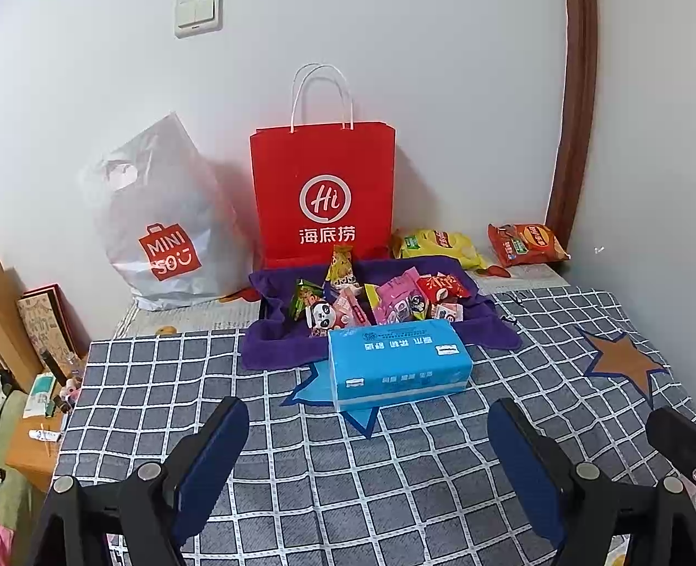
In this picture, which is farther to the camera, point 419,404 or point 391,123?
point 391,123

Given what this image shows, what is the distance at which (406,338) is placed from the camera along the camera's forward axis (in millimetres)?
383

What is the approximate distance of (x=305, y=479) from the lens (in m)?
0.287

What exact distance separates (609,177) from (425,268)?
49.4cm

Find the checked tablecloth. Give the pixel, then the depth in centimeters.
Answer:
(319, 506), 26.1 centimeters

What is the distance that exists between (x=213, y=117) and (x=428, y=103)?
1.337 feet

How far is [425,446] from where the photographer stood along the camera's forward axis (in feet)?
1.042

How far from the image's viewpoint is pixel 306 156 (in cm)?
50.8

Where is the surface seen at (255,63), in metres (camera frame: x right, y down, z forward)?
(-0.169, -0.394, 0.498)

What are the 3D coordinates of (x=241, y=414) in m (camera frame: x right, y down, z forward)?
(-0.037, 0.044, 0.105)

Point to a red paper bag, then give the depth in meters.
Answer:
(322, 192), 0.544 meters

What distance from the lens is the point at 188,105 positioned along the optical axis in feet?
1.674

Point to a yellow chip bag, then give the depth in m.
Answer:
(438, 246), 0.657 m

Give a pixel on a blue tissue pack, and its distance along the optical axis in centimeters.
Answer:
(399, 362), 35.4 centimeters

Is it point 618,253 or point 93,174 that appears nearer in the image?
point 93,174

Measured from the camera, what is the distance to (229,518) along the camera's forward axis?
244 mm

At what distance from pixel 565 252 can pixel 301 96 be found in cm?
67.4

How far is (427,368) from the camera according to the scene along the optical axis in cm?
34.9

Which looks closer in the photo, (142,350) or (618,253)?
(142,350)

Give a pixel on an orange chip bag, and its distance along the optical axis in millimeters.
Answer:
(526, 244), 685 millimeters

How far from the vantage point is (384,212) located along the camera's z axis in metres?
0.573

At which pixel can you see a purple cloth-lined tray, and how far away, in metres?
(275, 346), 0.415 metres

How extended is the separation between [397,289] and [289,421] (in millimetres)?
231
